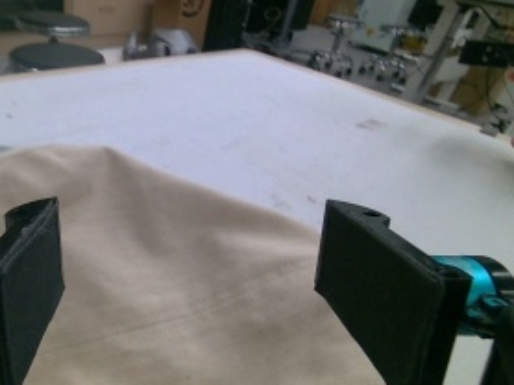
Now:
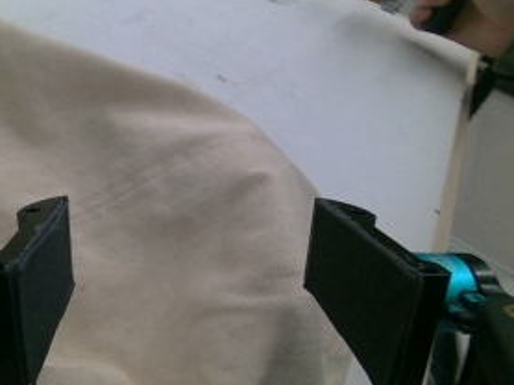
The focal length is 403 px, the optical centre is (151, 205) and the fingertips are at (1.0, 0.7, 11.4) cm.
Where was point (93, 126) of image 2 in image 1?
[202, 243]
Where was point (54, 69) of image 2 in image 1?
[177, 199]
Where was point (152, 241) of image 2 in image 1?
[248, 344]
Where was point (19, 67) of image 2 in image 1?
[151, 197]
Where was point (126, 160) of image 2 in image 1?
[228, 272]
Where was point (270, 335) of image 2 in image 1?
out of view
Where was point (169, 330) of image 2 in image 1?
out of view
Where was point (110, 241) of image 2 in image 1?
[212, 340]
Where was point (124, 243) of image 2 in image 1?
[224, 343]
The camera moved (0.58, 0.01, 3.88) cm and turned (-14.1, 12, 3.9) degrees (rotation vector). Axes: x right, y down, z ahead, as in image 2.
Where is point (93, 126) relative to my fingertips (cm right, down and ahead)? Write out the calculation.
In image 1: (202, 243)
Lens distortion: small
With the camera's turn undone = (202, 243) rotated by (14.1, -12, -3.9) degrees = (116, 142)
Disparity in x = 116 - 93 = 23 px
Pixels from centre = 116 - 151 = -35 px
Depth = (focal length * move right - pixels from centre * move ahead) / disparity = (403 * 0.58 - (-35) * 3.88) / 23 = (233.74 - (-135.8)) / 23 = 369.54 / 23 = 16.1 cm
Right of the camera = (x - centre x) * depth / focal length = (93 - 151) * 16.1 / 403 = -2.3 cm
Down from the camera = (y - centre y) * depth / focal length = (126 - 205) * 16.1 / 403 = -3.2 cm
From the fingertips = (right, down, depth) - fingertips = (-2.3, -3.2, 16.1) - (1.0, 0.7, 11.4) = (-3.3, -3.9, 4.7) cm
Between the fingers? no
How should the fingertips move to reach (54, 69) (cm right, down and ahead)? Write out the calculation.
In image 1: (177, 199)
Lens distortion: small
With the camera's turn undone = (177, 199) rotated by (14.1, -12, -3.9) degrees = (87, 98)
Disparity in x = 87 - 54 = 33 px
Pixels from centre = 87 - 151 = -64 px
Depth = (focal length * move right - pixels from centre * move ahead) / disparity = (403 * 0.58 - (-64) * 3.88) / 33 = (233.74 - (-248.32)) / 33 = 482.06 / 33 = 14.6 cm
Right of the camera = (x - centre x) * depth / focal length = (54 - 151) * 14.6 / 403 = -3.5 cm
Down from the camera = (y - centre y) * depth / focal length = (69 - 205) * 14.6 / 403 = -4.9 cm
From the fingertips = (right, down, depth) - fingertips = (-3.5, -4.9, 14.6) - (1.0, 0.7, 11.4) = (-4.5, -5.6, 3.2) cm
Between the fingers? no
